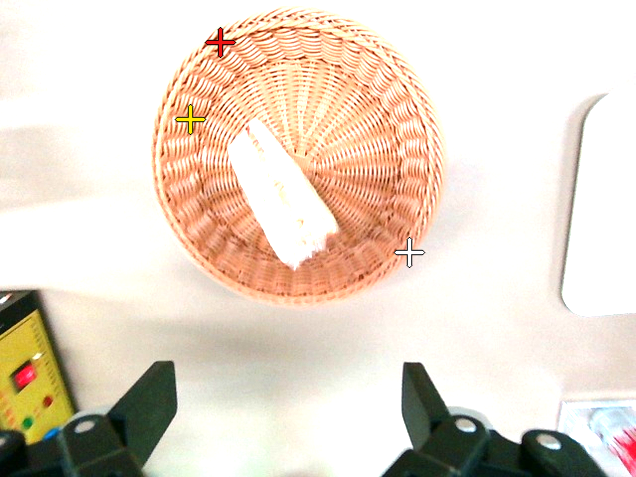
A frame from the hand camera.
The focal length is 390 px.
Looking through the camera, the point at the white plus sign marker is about 41cm away.
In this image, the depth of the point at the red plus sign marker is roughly 34cm.
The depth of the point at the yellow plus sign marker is 39cm.
